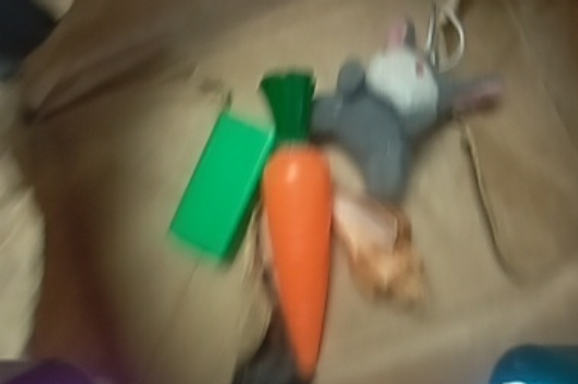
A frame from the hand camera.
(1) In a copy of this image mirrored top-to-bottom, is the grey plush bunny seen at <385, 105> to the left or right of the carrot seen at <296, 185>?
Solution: right
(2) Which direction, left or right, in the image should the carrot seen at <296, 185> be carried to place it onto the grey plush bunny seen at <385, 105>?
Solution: right
